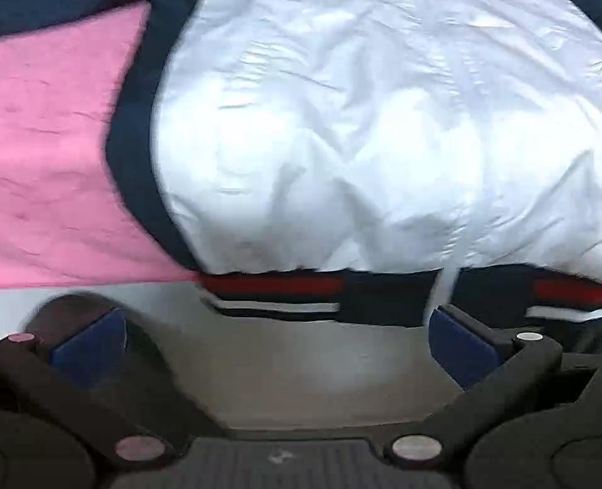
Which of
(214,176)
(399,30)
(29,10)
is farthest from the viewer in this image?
(29,10)

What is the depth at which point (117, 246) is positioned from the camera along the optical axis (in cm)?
30.3

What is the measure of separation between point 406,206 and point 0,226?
273mm

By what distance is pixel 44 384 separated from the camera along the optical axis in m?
0.074

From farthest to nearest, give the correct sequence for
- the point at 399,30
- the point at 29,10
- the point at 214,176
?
the point at 29,10 → the point at 399,30 → the point at 214,176

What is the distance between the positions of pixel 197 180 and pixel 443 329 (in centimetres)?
16.5

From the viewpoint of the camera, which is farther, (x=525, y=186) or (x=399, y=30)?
(x=399, y=30)

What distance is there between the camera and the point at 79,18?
14.66 inches

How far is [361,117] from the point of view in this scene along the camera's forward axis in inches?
9.85

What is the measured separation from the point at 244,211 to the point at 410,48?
0.160 metres

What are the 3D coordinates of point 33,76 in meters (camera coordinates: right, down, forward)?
(-0.206, -0.126, 0.305)

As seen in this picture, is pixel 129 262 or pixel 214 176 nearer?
pixel 214 176

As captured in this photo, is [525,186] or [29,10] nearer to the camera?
[525,186]

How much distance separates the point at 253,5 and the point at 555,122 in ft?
0.793

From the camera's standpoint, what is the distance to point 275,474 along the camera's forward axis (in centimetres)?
5.8

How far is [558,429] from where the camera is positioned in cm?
6.1

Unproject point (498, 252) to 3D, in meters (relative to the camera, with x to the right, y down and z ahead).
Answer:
(0.131, 0.008, 0.294)

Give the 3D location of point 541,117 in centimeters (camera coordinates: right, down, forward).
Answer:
(14.7, -7.4, 25.3)

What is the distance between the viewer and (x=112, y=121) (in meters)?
0.255

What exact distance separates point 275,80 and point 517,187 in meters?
0.157

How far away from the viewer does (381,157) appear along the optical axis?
0.245 metres

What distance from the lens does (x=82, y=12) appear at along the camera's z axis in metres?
0.372

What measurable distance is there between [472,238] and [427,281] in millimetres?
44
